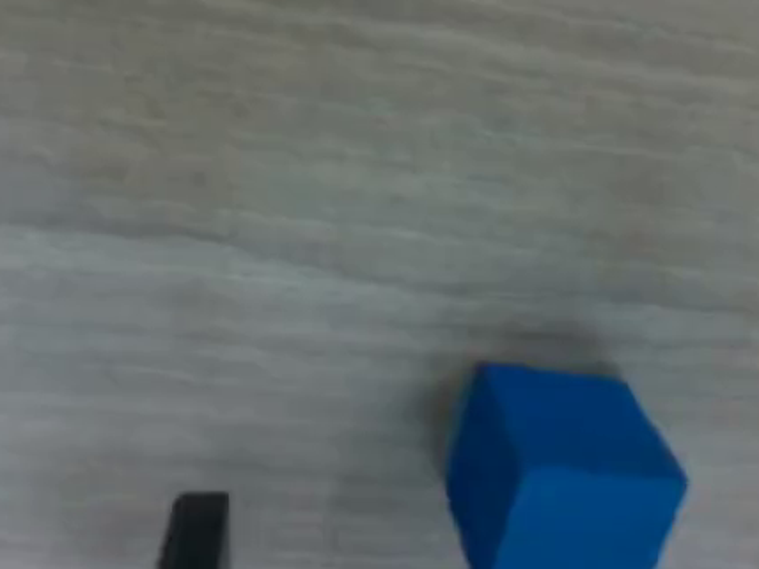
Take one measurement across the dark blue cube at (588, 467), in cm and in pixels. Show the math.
Physical size ≈ 3.7 cm
Edge pixels: (449, 467), (680, 467)
Apparent size = 680 - 449 = 231 px
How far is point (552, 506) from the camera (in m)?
0.155
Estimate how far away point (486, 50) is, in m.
0.155
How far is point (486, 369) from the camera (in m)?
0.174
